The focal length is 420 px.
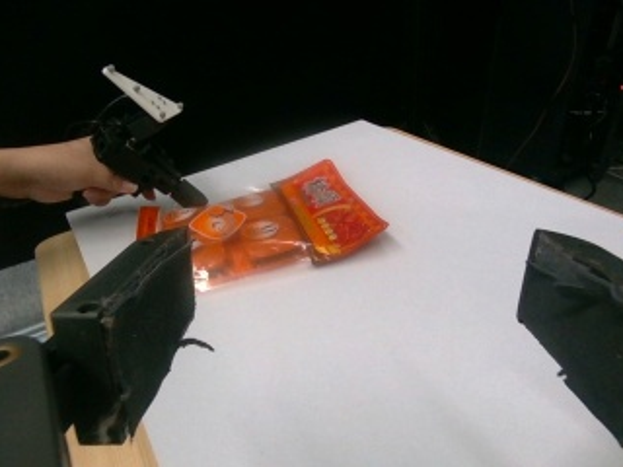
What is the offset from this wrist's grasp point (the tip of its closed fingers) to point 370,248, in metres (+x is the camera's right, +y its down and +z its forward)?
(0.053, 0.009, 0.331)

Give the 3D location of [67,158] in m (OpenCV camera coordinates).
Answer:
(-0.265, -0.081, 0.458)

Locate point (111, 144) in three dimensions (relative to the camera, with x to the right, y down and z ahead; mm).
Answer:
(-207, -92, 439)

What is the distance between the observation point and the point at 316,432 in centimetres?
28.0

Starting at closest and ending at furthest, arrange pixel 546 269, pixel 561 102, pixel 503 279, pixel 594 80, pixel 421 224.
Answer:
pixel 546 269 → pixel 503 279 → pixel 421 224 → pixel 561 102 → pixel 594 80

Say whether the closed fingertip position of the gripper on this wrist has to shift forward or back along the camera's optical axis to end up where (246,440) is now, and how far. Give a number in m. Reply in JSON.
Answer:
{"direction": "forward", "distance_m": 0.167}

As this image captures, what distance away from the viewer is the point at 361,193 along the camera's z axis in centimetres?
54.3

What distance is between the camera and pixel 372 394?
30.0 cm

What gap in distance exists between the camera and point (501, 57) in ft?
4.743

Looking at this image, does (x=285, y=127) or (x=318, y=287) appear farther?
(x=285, y=127)

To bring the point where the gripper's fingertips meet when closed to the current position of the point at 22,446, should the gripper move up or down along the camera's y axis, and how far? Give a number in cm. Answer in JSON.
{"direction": "down", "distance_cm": 1.7}

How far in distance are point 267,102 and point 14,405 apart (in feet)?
4.784

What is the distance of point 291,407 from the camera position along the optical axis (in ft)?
0.973

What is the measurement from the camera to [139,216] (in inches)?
19.93

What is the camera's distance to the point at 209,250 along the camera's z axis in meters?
0.451

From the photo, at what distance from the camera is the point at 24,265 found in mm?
1599

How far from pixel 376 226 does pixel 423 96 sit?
53.38 inches

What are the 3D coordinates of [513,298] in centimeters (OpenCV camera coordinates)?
(17.5, 5.7, 36.6)

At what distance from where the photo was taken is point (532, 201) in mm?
494

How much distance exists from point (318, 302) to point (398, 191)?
0.220 meters

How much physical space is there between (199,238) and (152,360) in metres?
0.401

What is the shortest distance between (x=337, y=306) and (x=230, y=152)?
1.142 m

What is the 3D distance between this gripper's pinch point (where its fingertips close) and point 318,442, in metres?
0.207

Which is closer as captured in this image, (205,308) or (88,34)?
(205,308)

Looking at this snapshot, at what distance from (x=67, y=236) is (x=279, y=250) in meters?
0.297

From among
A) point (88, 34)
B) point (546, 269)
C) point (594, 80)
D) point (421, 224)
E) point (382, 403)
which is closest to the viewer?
point (546, 269)

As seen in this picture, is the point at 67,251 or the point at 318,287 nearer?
the point at 318,287
